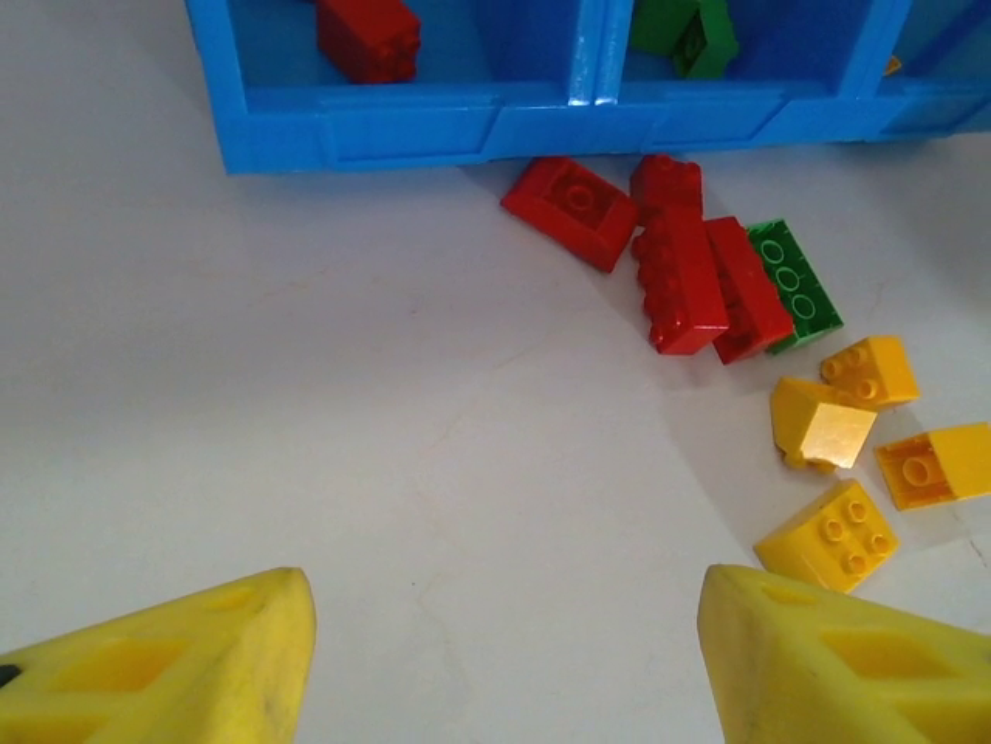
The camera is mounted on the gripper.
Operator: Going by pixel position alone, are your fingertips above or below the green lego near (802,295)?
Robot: below
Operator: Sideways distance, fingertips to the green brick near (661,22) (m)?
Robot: 0.090 m right
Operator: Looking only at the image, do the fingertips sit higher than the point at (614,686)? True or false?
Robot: true
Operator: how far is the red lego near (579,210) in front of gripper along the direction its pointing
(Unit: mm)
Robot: 218 mm
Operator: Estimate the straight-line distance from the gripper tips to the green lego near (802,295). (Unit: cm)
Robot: 26.3 cm
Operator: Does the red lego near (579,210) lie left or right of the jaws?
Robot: right
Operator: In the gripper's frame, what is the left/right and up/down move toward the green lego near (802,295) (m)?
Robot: 0.148 m right, 0.023 m down
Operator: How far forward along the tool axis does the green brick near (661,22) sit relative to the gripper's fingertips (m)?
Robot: 0.327 m
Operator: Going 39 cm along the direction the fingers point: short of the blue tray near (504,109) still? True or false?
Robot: false
